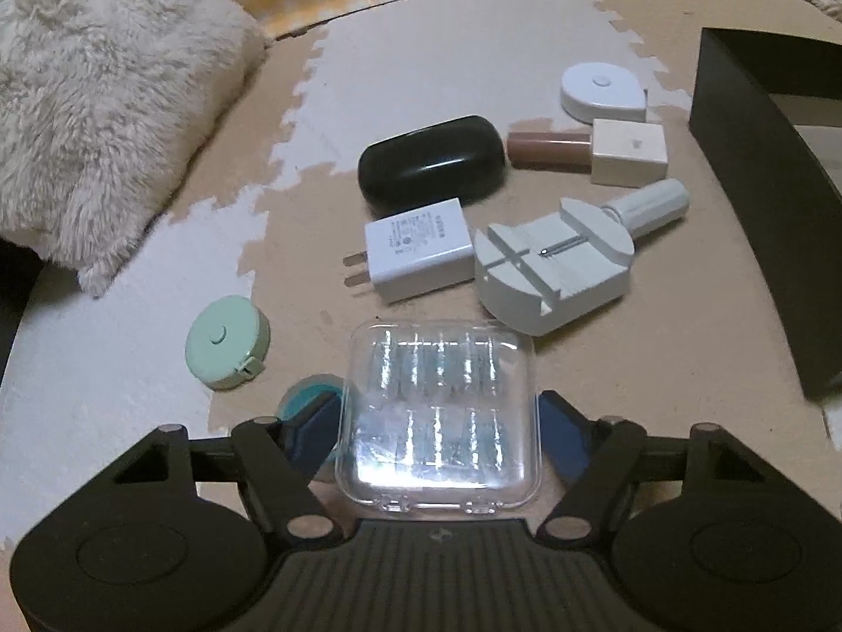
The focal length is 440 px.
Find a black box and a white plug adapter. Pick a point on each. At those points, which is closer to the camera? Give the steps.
Black box: at (796, 233), depth ≈ 12.9 cm
White plug adapter: at (418, 252), depth ≈ 18.6 cm
Compare the depths: 12.9 < 18.6
Answer: black box
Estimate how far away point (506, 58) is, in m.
0.29
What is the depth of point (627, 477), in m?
0.08
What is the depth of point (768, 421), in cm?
13.4
